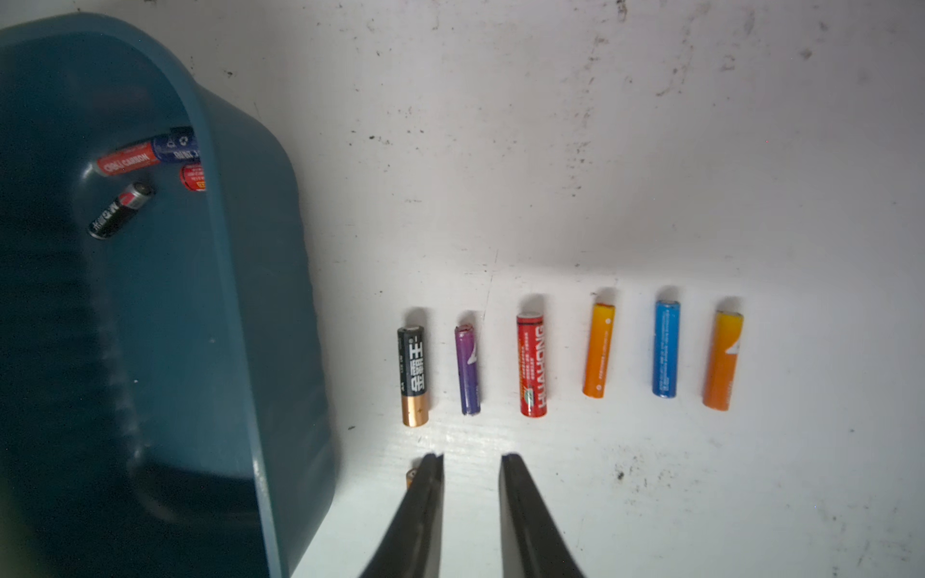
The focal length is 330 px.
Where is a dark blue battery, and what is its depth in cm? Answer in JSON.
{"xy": [666, 308], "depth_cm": 14.9}
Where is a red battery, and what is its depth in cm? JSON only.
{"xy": [531, 334], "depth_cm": 15.3}
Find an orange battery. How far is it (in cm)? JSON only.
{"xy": [727, 332], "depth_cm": 14.7}
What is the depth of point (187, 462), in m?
0.200
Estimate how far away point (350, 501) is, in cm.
19.1
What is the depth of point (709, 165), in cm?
14.7
